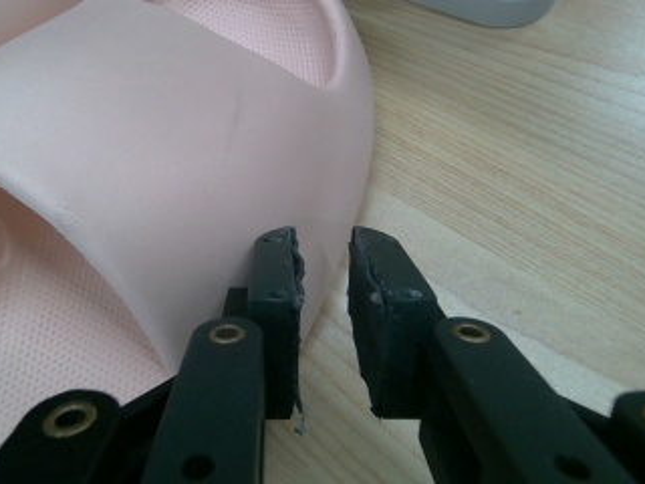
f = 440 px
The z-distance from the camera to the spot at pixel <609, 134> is 15.8 centimetres.
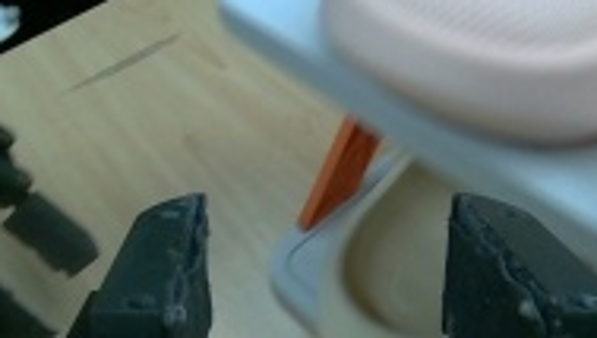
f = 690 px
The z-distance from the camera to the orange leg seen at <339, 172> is 33.7 centimetres.
